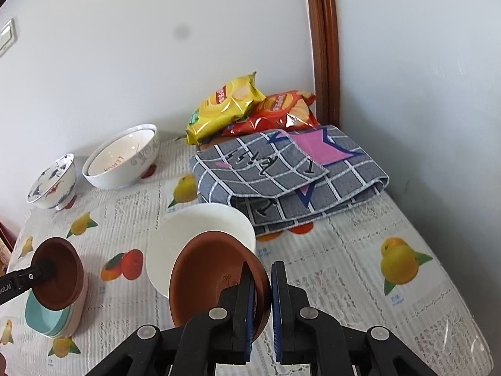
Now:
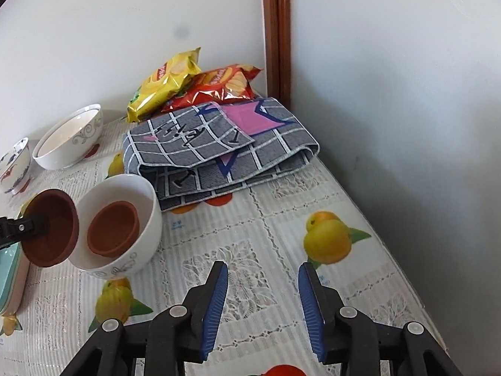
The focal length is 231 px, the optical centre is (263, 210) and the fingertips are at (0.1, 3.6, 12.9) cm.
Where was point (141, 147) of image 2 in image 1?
[221, 175]
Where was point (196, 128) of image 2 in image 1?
[269, 156]
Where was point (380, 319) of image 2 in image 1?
[441, 329]
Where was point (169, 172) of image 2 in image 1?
[250, 200]
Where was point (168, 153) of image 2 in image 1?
[248, 182]
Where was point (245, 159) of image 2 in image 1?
[322, 189]
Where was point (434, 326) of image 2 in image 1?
[481, 333]
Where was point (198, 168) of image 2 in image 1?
[279, 197]
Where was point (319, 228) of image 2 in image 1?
[391, 253]
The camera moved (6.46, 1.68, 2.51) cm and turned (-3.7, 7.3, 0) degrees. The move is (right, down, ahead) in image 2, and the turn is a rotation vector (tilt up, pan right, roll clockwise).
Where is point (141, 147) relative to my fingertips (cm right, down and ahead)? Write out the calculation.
Same point in image 1: (221, 175)
Lens distortion: too large to triangulate
Depth by eye ≈ 26.0 cm
Right of the camera ≈ -15.8 cm
Down from the camera ≈ -8.0 cm
Offset = (right, down, depth) - fingertips = (-15.8, -8.0, 26.0) - (0.1, 3.6, 12.9) = (-15.9, -11.6, 13.1) cm
Would closing now pinch that exact spot? no
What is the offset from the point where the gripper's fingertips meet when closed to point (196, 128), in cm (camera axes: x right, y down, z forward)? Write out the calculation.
Same point in image 1: (269, 156)
Lens distortion: too large to triangulate
Depth by eye ≈ 32.0 cm
Right of the camera ≈ -10.0 cm
Down from the camera ≈ -12.2 cm
Offset = (right, down, depth) - fingertips = (-10.0, -12.2, 32.0) - (0.1, 3.6, 12.9) = (-10.1, -15.8, 19.1) cm
Would closing now pinch that exact spot? no
